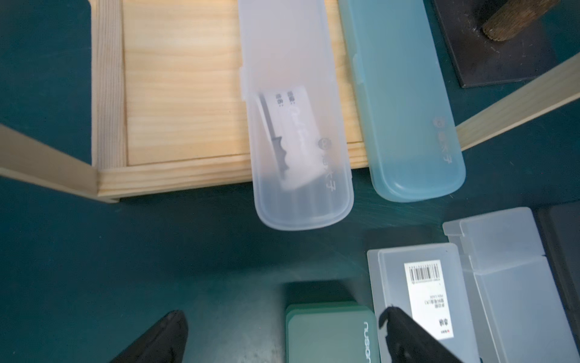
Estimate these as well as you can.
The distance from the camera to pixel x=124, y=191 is 14.8cm.
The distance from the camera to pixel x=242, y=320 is 16.2cm.
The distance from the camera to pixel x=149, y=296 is 15.7cm.
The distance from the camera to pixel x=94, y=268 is 15.5cm.
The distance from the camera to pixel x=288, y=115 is 15.2cm.
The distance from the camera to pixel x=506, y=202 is 20.7cm.
